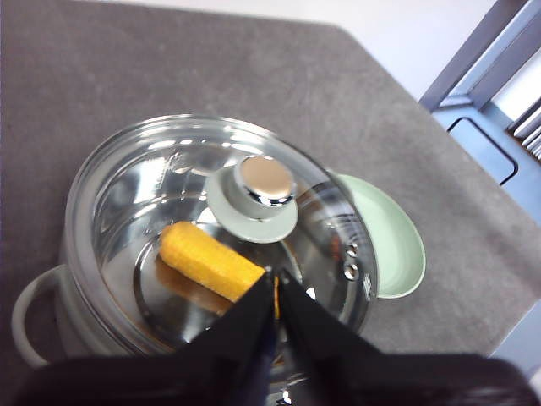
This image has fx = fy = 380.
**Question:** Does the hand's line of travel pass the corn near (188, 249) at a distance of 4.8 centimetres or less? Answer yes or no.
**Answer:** No

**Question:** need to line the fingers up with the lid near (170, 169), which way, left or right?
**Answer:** The answer is left.

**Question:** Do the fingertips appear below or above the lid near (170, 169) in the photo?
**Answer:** In the photo, the fingertips are below the lid near (170, 169).

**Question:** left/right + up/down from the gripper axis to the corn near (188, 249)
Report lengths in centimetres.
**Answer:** Move 7.6 centimetres to the left and 8.2 centimetres down.

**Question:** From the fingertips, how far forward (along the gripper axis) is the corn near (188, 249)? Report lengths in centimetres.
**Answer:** 18.1 centimetres.

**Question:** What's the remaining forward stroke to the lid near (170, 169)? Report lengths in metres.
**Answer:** I'd say 0.220 metres.

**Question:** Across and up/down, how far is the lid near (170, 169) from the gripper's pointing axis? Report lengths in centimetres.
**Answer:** To center the lid near (170, 169) on the tool axis, the gripper moves 9.6 centimetres to the left and 2.1 centimetres down.

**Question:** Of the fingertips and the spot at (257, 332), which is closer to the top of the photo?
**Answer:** The fingertips are nearer the top of the photo than the spot at (257, 332).

